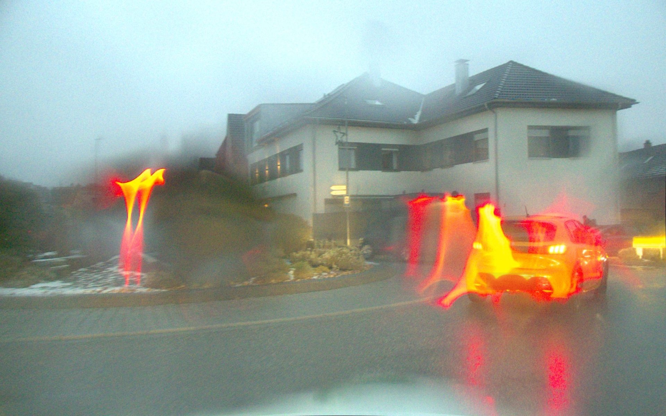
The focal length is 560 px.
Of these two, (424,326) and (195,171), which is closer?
(424,326)

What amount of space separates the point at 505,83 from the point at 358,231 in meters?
11.4

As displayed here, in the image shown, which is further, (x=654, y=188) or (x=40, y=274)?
(x=654, y=188)

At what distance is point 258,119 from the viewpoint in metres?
44.9

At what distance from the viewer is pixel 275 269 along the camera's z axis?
439 inches

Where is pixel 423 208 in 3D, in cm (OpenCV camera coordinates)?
(564, 23, 3717)

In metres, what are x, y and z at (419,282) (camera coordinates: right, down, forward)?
(1.77, 1.61, 12.19)

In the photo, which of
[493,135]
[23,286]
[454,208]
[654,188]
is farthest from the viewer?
[654,188]

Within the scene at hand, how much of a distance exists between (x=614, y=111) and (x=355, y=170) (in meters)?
15.3

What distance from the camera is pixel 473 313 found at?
327 inches

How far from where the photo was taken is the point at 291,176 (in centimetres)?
3749

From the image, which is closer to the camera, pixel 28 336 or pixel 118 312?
pixel 28 336

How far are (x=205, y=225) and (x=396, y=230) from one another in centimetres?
1018

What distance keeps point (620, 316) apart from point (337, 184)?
2462cm

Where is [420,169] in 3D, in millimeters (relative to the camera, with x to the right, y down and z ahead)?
(5471, -2246, 37184)

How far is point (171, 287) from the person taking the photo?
31.3 feet

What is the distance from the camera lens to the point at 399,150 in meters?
37.0

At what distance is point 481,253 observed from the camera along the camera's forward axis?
8.71m

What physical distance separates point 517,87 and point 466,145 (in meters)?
4.21

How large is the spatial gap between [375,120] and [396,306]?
90.3 feet

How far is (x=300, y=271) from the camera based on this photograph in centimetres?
1147

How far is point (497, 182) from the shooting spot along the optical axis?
3016 cm

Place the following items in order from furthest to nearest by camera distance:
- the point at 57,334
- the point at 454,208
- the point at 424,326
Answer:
the point at 454,208
the point at 424,326
the point at 57,334
